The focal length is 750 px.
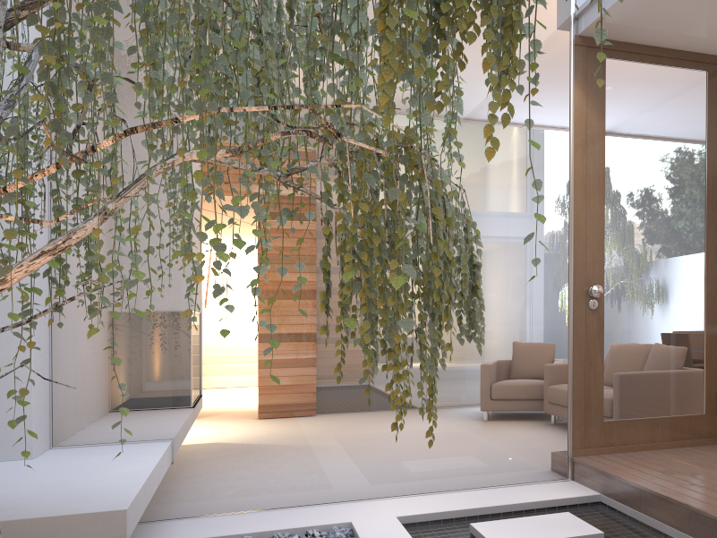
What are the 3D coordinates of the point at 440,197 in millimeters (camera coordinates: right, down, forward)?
(172, -155, 1654)

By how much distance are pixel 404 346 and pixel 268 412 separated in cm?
214

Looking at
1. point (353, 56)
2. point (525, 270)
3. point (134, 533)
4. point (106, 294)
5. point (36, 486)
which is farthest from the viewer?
point (525, 270)

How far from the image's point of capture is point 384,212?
1.76m

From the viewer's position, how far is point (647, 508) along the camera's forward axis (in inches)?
129

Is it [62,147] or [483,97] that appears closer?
[62,147]

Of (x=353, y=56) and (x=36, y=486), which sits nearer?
(x=353, y=56)

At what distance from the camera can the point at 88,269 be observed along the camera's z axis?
2.52 metres

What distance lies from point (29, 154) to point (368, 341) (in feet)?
5.02

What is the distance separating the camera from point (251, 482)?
3947 mm

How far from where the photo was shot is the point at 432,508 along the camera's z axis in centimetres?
373

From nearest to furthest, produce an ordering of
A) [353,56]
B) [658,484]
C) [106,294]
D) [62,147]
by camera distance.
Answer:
1. [62,147]
2. [353,56]
3. [658,484]
4. [106,294]

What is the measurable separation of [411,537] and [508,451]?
108cm

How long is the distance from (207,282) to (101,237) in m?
0.49

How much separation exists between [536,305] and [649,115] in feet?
4.49

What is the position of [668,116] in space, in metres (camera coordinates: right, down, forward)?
(1.84, -0.95, 4.41)

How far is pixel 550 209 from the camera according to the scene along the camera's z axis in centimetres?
426

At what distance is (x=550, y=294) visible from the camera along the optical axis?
4225 millimetres

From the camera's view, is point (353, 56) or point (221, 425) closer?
point (353, 56)

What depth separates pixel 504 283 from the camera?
165 inches

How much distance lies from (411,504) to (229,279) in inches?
57.5

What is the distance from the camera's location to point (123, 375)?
392 centimetres

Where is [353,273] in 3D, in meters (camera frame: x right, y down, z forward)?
(-0.01, 0.01, 1.57)
